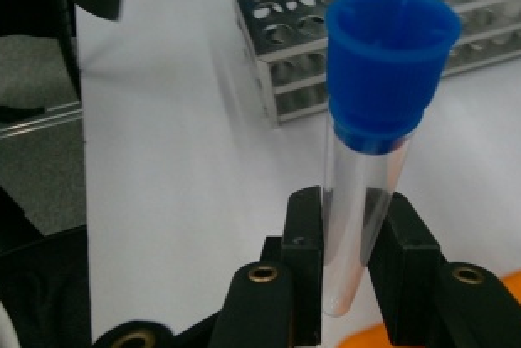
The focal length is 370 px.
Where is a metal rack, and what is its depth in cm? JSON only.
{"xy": [511, 15], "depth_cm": 27.5}
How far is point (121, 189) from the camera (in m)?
0.268
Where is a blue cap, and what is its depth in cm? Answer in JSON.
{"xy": [392, 26], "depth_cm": 4.6}
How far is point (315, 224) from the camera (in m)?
0.080
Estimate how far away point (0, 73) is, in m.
1.349
